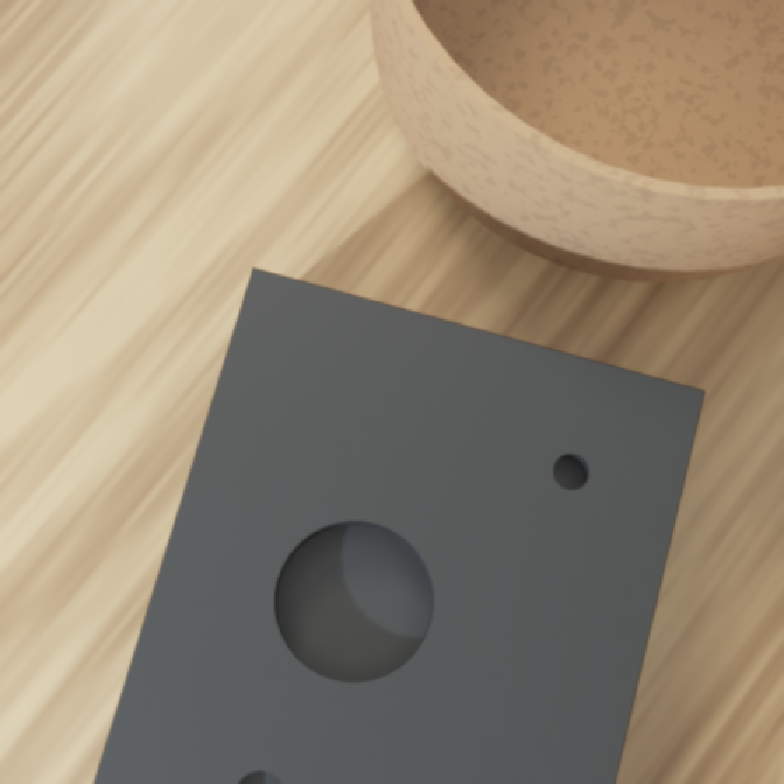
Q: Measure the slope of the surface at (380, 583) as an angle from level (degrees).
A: 0
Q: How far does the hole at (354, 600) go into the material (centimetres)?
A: 1.1
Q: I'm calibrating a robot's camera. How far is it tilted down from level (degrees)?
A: 78
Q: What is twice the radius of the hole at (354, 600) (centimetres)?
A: 3.7
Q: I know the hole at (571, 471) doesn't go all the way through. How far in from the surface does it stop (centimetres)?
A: 0.8
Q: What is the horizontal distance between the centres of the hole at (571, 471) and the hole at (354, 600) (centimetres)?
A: 5.9
